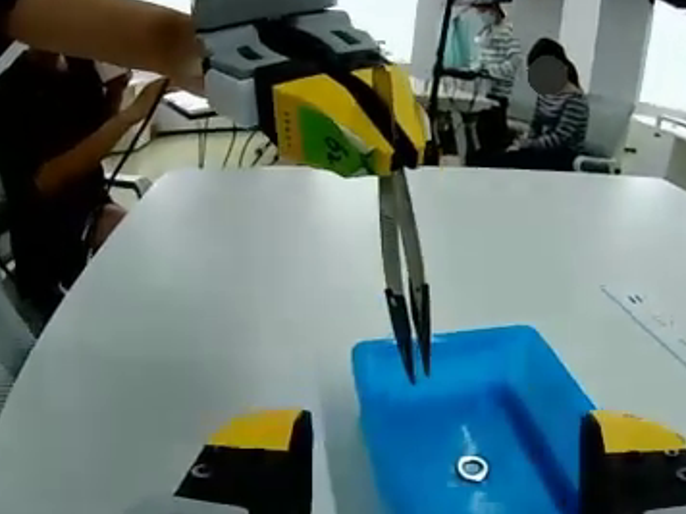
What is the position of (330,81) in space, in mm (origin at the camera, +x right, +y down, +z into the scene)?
(-6, -59, 129)

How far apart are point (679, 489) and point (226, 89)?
186mm

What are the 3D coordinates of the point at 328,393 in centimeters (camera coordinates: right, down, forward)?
(-1.3, 9.4, 27.2)

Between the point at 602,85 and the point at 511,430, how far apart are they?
4.238m

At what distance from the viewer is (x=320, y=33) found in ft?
0.558

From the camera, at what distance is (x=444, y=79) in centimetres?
211.2

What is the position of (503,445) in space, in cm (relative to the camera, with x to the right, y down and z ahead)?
(9.3, 12.0, 21.9)

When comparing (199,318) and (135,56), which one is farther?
(199,318)

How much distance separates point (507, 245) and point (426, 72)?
4.110 metres

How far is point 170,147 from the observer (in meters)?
3.799

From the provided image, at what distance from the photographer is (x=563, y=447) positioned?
197 mm

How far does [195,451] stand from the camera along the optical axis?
223 millimetres

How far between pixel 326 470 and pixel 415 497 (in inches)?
2.08

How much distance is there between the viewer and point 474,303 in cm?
36.3

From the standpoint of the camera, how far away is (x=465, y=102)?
6.770 ft

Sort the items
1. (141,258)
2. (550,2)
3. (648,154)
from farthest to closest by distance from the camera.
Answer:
(550,2)
(648,154)
(141,258)

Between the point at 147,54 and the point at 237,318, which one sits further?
the point at 237,318

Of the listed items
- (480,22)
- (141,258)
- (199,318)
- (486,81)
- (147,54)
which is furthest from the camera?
(486,81)

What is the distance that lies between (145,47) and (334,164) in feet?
0.632

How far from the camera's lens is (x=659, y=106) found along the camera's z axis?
12.283 ft

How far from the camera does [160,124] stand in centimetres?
413.2

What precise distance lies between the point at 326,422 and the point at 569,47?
4.535 metres

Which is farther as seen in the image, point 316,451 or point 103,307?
point 103,307
